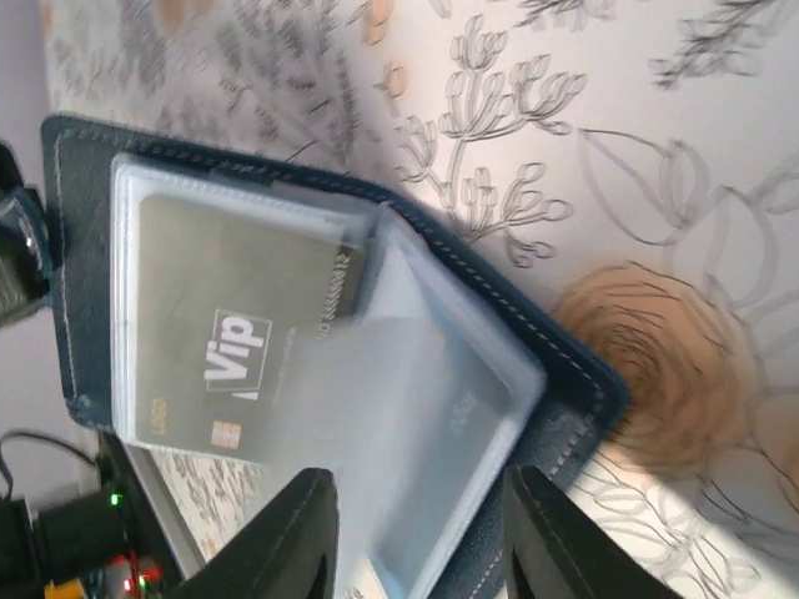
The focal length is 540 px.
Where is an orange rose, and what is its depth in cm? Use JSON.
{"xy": [636, 312], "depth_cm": 9.6}
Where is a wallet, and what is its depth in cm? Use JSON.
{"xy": [583, 398], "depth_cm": 10.4}
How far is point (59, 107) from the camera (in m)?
0.485
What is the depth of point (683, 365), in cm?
9.0
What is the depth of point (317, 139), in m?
0.166
